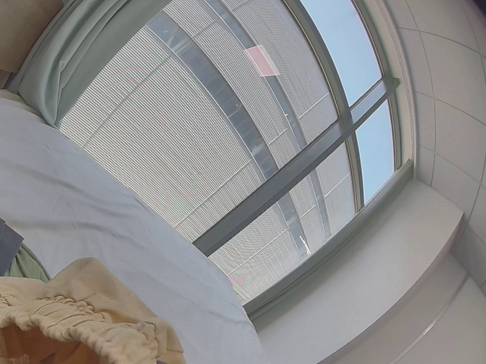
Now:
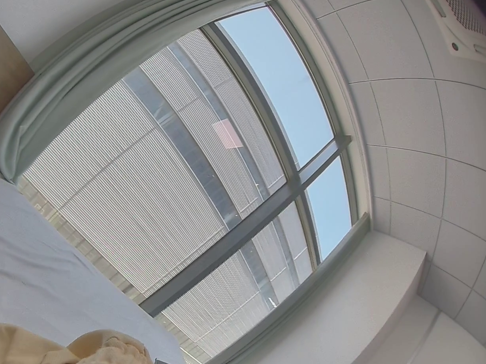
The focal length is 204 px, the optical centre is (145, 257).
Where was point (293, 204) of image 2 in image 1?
[343, 144]
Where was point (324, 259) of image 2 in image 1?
[367, 203]
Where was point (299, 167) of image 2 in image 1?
[349, 103]
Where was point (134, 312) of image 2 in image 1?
[194, 253]
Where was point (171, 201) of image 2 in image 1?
[226, 135]
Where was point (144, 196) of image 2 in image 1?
[199, 130]
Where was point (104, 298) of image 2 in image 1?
[171, 241]
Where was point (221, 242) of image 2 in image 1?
[274, 179]
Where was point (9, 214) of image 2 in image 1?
[69, 161]
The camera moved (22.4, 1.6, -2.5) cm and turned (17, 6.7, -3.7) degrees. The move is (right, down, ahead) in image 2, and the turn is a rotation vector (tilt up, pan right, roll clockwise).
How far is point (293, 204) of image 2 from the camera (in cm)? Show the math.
In image 1: (343, 144)
Lens distortion: too large to triangulate
Estimated depth ≈ 152.1 cm
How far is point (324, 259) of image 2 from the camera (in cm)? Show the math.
In image 1: (367, 203)
Lens distortion: too large to triangulate
Estimated depth ≈ 181.8 cm
